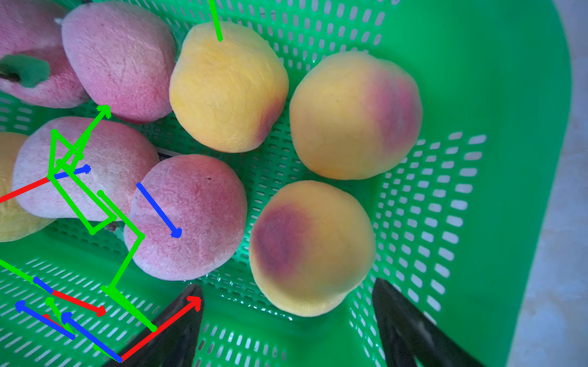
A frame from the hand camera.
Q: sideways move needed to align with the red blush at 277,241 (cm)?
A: left 0.6
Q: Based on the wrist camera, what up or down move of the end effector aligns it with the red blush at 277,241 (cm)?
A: up 1.0
